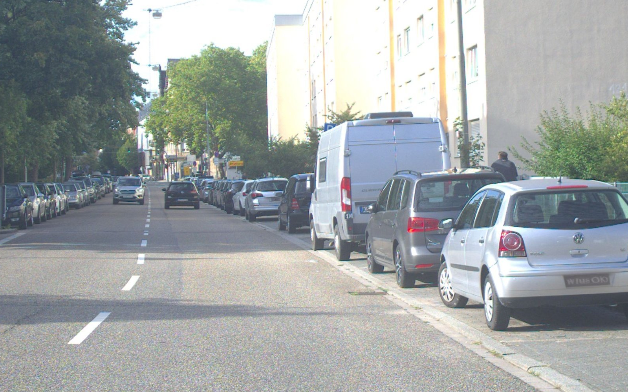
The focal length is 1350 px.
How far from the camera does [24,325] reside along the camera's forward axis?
45.2 ft

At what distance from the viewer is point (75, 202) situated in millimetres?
57814

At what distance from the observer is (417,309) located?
16067 millimetres

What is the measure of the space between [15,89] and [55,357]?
52.8 metres

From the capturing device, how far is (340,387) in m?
9.88

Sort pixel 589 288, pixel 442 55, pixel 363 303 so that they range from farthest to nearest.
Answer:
pixel 442 55, pixel 363 303, pixel 589 288

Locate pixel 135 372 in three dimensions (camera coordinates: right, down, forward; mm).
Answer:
(-1389, 1365, 10457)

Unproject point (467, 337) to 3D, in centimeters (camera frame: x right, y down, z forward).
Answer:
(149, 137, 1306)

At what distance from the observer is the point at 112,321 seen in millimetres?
14219

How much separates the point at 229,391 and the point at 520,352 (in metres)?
3.15

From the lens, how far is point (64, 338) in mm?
12684

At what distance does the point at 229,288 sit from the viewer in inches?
738

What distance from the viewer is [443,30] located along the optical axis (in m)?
62.2

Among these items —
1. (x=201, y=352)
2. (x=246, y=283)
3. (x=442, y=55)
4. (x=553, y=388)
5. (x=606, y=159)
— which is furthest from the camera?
(x=442, y=55)

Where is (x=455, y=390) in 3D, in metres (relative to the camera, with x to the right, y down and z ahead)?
(1.02, 1.40, 9.72)

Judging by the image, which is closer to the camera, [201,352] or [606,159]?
[201,352]

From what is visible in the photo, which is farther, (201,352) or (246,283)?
(246,283)

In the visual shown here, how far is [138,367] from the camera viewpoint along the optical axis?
10.9 metres

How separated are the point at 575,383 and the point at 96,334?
199 inches

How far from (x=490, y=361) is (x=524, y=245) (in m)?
1.90

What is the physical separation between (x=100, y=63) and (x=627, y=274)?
138 feet

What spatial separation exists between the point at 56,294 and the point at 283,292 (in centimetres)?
304

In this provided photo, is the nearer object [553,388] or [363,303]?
[553,388]
